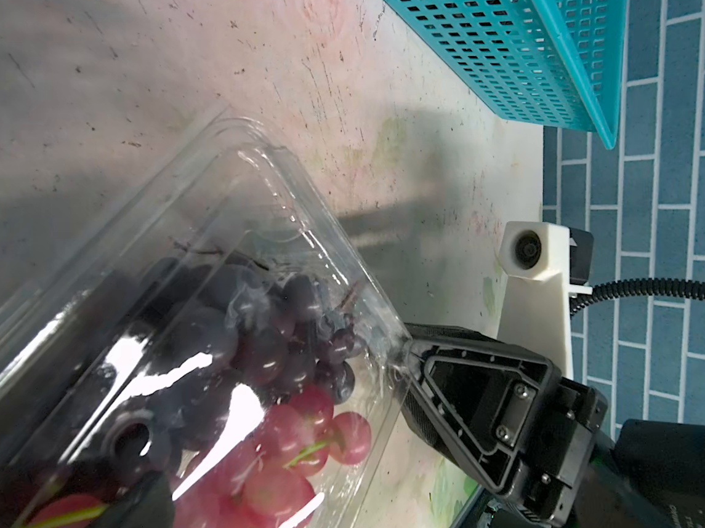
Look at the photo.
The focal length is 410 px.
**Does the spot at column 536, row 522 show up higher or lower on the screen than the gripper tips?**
Lower

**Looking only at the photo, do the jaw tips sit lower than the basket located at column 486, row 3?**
Yes

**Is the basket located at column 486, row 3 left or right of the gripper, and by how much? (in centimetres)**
Right: 6.2 centimetres

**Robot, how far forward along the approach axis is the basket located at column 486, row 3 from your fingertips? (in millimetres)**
Roughly 199 millimetres

